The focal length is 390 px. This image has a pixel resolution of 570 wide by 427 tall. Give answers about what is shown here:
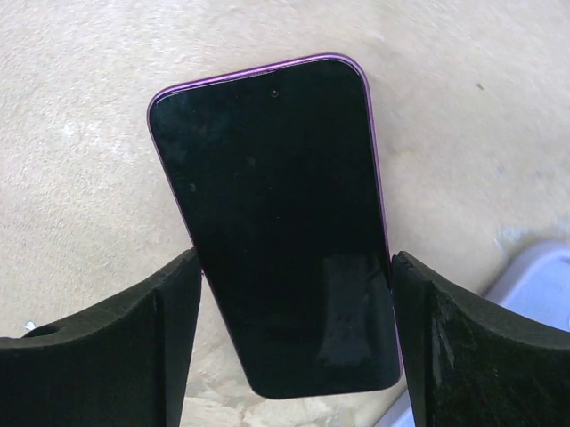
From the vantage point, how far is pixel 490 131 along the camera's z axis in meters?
0.14

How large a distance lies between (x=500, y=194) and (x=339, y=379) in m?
0.10

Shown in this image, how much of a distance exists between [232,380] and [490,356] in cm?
14.7

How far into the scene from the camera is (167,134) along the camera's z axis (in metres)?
0.13

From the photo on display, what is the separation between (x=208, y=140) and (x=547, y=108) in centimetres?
12.1

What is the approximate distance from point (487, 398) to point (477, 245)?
0.321ft

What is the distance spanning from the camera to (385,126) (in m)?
0.14

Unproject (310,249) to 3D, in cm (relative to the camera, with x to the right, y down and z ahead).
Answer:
(0.9, 1.3, 14.2)

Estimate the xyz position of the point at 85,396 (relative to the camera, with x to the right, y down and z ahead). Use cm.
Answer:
(-3.5, 3.2, 6.8)

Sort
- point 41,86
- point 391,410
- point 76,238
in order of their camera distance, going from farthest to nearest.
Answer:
point 391,410 → point 76,238 → point 41,86

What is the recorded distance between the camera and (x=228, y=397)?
0.19 m

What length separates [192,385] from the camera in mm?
192

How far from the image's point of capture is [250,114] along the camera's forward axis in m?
0.12

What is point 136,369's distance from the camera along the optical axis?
8.8 centimetres

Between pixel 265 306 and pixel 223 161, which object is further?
pixel 265 306

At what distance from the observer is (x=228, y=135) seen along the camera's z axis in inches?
4.96

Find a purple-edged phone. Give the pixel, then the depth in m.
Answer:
(273, 205), 0.135 m

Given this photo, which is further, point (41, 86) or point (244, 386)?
point (244, 386)
